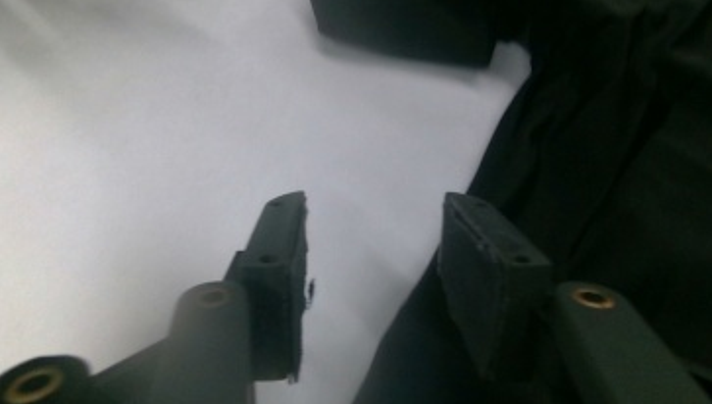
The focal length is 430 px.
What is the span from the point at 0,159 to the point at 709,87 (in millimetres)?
264

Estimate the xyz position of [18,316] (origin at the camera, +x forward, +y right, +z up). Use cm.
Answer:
(12.4, -10.2, -3.5)

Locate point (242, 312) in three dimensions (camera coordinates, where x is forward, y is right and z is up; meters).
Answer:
(0.064, -0.017, -0.017)

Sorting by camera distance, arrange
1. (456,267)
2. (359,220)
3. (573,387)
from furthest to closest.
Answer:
(359,220) > (456,267) > (573,387)

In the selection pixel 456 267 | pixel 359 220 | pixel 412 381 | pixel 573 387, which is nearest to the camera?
pixel 573 387

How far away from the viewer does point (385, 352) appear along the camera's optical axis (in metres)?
0.124

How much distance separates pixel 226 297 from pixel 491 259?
0.151ft

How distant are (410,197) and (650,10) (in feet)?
0.429

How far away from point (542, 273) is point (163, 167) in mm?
130

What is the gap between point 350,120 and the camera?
16.4 centimetres

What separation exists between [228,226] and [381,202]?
52mm

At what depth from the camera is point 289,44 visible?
0.183 m

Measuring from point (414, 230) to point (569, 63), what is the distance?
9.6cm

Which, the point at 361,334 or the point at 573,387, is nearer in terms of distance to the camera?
the point at 573,387

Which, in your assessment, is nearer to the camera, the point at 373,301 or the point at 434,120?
the point at 373,301

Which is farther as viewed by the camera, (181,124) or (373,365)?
(181,124)

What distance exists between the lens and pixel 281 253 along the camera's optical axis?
0.076m

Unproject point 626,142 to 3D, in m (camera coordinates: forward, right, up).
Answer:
(0.154, 0.096, 0.021)

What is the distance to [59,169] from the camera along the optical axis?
0.487 ft

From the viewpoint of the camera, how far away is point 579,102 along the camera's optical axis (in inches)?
6.42

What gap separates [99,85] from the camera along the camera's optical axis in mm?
168

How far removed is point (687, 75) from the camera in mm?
166

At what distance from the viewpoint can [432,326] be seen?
0.415 ft
